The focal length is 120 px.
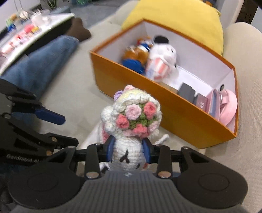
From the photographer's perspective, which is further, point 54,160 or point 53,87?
point 53,87

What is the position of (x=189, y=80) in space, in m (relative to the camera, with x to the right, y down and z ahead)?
(0.172, -0.087, 0.319)

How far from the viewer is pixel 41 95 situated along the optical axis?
0.288m

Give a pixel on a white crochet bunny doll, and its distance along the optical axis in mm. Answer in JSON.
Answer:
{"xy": [131, 124], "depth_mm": 124}

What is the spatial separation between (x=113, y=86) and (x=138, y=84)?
0.066 m

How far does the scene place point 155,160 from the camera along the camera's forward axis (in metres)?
0.090

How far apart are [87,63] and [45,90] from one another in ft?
0.503

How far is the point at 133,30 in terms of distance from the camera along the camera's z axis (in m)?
0.269

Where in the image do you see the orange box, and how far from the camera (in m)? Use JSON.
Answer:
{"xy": [172, 118], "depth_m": 0.202}

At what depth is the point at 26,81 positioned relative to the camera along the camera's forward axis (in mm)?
225

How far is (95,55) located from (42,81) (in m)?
0.210

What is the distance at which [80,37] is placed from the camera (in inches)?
15.89

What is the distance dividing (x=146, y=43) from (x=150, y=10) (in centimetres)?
22.9

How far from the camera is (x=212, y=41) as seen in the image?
0.321 metres

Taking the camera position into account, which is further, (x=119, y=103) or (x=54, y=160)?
(x=119, y=103)

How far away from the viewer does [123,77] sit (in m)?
0.189

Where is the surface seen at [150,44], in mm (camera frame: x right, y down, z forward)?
(54, -175, 290)

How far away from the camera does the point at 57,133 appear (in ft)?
0.829

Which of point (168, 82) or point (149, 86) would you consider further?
point (168, 82)
